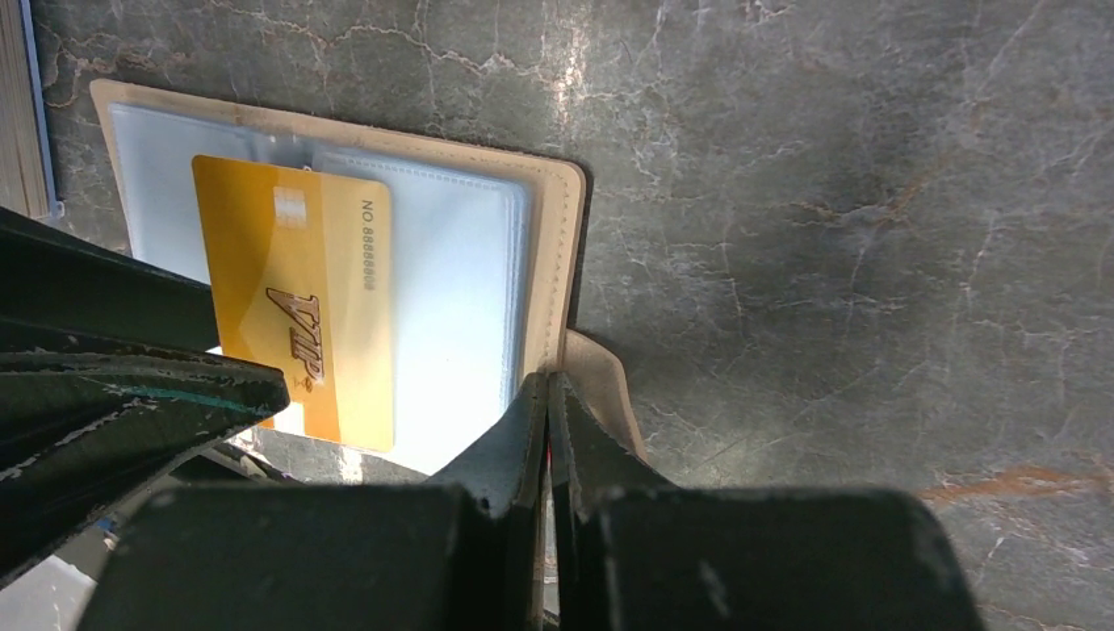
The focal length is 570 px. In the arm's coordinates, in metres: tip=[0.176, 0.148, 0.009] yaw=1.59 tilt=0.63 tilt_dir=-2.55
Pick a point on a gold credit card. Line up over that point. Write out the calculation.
Gold credit card: at (296, 224)
Spot straight below the gripper: (555, 375)
Gap right in the image ≈ -0.067 m
Gap up in the image ≈ 0.039 m
Image right, in the arm's axes = (cos(yaw), sin(yaw)) = (cos(1.59), sin(1.59)) = (-0.019, 1.000)
Image up, in the arm's axes = (-sin(yaw), cos(yaw)) = (-1.000, -0.019)
Move = gap right · image right + gap up · image up = -0.067 · (-0.019, 1.000) + 0.039 · (-1.000, -0.019) = (-0.038, -0.068) m
New position = tip + move = (0.176, 0.148) + (-0.038, -0.068) = (0.138, 0.080) m
Length of the move = √((-0.038)² + (-0.068)²) = 0.078 m
Lined up before moving (within 0.02 m)? 0.078 ≥ 0.02, so no
